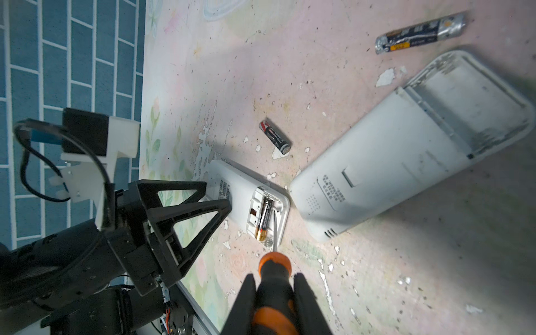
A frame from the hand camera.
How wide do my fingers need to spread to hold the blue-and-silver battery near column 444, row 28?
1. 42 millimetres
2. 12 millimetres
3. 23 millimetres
2.
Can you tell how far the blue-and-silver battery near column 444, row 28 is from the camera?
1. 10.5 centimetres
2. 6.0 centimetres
1.
